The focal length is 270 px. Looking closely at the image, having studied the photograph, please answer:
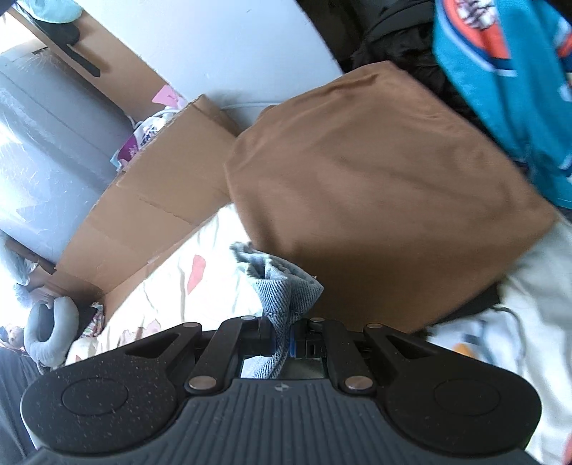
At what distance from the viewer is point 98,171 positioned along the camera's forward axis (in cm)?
53.6

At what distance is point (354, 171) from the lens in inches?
9.65

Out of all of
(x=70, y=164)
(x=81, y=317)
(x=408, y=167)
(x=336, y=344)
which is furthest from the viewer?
(x=81, y=317)

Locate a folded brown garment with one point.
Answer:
(375,186)

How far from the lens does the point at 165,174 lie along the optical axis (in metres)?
0.453

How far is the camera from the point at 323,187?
25.5 centimetres

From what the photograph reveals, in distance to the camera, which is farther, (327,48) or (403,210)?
(327,48)

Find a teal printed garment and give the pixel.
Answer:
(508, 78)

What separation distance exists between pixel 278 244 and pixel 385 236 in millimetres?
103

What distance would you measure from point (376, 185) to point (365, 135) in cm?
6.7

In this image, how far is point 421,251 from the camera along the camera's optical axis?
0.672 feet

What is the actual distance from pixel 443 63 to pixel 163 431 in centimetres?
35.0

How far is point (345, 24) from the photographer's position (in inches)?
17.77

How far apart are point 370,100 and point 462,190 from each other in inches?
6.67

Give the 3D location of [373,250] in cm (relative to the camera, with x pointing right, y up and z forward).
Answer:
(7.8, -0.6, 22.5)

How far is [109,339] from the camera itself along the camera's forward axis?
1.840ft

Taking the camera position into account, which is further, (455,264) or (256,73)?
(256,73)

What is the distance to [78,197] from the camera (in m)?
0.529

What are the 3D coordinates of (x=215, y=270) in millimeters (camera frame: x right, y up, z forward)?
(-117, -45, 442)

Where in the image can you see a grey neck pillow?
(54, 336)
